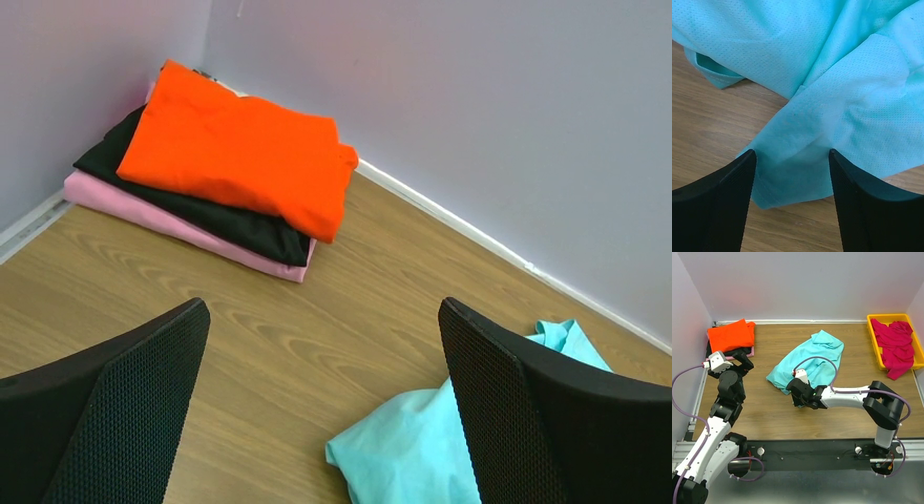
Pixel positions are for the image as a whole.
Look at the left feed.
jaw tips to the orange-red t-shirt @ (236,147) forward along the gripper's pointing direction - 286 mm
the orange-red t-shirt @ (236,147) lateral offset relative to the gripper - 101 mm left
